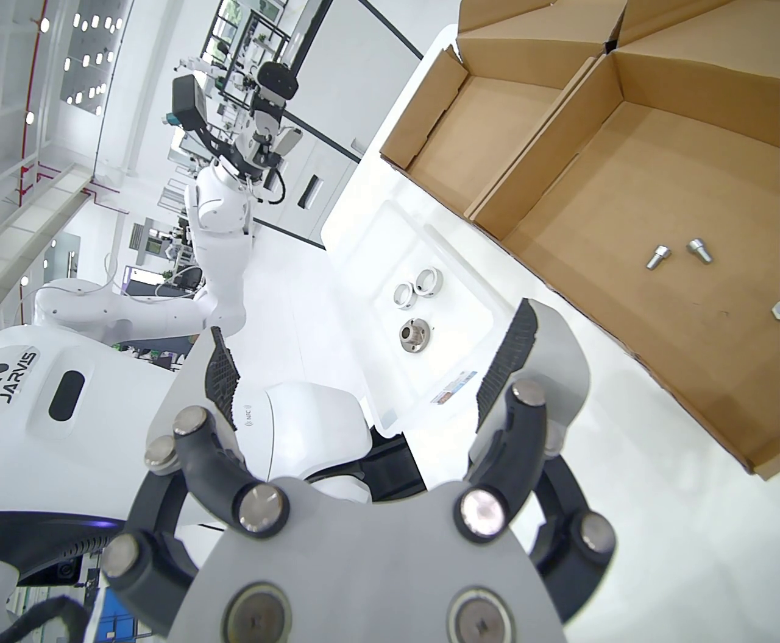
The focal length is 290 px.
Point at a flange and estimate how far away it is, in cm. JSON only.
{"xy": [414, 332], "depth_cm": 44.2}
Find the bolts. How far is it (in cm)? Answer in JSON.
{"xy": [659, 255], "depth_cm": 23.9}
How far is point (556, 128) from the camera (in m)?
0.299
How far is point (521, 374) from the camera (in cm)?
8.4
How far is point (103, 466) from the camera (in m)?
0.321
